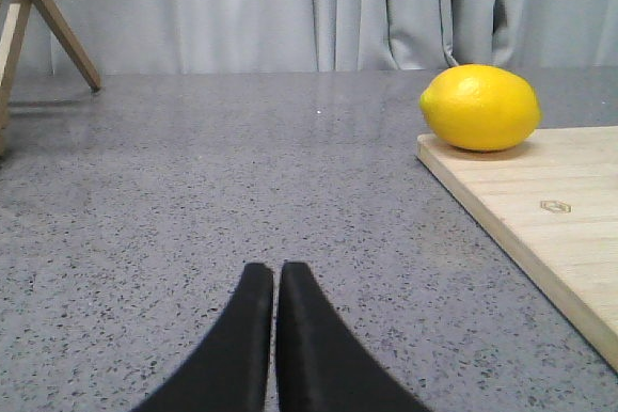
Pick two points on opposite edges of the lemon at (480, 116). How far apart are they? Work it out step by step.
Physical span ~ 6.3 cm
Opposite edges: (480, 64), (480, 151)
Span in the image = 151 - 64 = 87 px
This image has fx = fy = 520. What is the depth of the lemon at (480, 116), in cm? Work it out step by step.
Distance from the camera = focal length * physical span / span in the image = 520 * 6.3 / 87 = 37.7 cm
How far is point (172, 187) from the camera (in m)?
0.396
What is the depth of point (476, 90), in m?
0.373
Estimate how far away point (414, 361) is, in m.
0.227
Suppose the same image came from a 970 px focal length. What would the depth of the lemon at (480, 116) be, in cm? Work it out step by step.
Distance from the camera = focal length * physical span / span in the image = 970 * 6.3 / 87 = 70.2 cm
